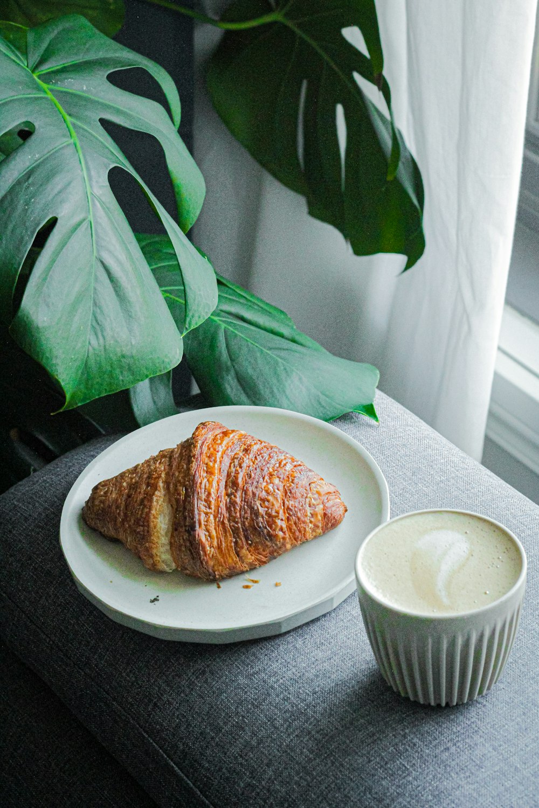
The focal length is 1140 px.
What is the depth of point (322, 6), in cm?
101.1
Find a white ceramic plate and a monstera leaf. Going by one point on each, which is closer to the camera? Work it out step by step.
White ceramic plate: pixel (229, 603), depth ≈ 69.8 cm
Monstera leaf: pixel (253, 355), depth ≈ 86.9 cm
Depths: 69.8 < 86.9
Closer to the camera: white ceramic plate
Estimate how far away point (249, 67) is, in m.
1.117
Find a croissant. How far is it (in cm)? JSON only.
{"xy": [213, 503], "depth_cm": 72.2}
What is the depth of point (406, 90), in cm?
101.9
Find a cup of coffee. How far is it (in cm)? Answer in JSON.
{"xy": [441, 602], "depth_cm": 59.9}
